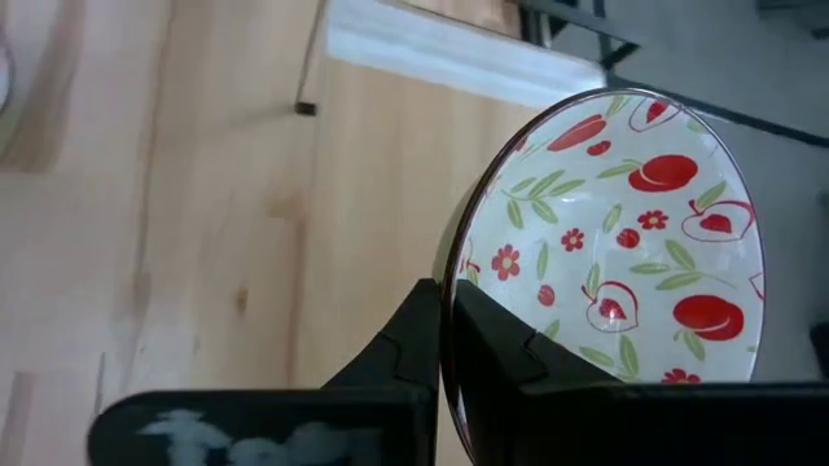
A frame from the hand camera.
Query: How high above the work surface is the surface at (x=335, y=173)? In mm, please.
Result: 147mm.
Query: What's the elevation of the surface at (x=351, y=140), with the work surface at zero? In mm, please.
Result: 147mm.
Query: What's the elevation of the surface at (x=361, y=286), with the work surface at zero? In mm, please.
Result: 147mm.
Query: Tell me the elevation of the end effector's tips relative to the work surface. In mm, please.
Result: 251mm.
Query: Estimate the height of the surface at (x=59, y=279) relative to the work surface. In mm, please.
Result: 0mm.
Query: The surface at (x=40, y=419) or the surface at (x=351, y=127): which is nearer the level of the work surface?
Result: The surface at (x=40, y=419).
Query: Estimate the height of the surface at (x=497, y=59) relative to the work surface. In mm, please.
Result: 149mm.
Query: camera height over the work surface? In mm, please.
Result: 349mm.
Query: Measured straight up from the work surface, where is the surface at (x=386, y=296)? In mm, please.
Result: 147mm.
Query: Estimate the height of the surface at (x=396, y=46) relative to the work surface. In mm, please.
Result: 149mm.
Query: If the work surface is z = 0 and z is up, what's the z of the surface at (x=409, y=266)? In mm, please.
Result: 148mm.
